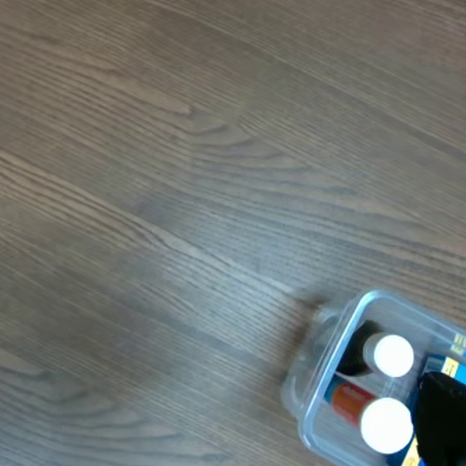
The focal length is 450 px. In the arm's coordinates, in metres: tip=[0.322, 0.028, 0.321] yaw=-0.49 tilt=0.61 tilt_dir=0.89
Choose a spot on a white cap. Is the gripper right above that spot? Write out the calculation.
White cap: pixel (392, 355)
Spot straight below the gripper: (151, 314)
Offset right in the image ≈ 0.168 m
Offset up in the image ≈ -0.024 m
Image right, in the arm's axes = (cos(yaw), sin(yaw)) = (cos(-0.49), sin(-0.49)) = (0.882, -0.471)
Image up, in the arm's axes = (-sin(yaw), cos(yaw)) = (0.471, 0.882)
Move = offset right × image right + offset up × image up = 0.168 × (0.882, -0.471) + (-0.024) × (0.471, 0.882) = (0.137, -0.100) m
Target = tip + move = (0.322, 0.028) + (0.137, -0.100) = (0.459, -0.072) m
Distance to move = √(0.137² + (-0.100)²) = 0.170 m
Lined up (within 0.02 m)? 0.170 ≥ 0.02, so no
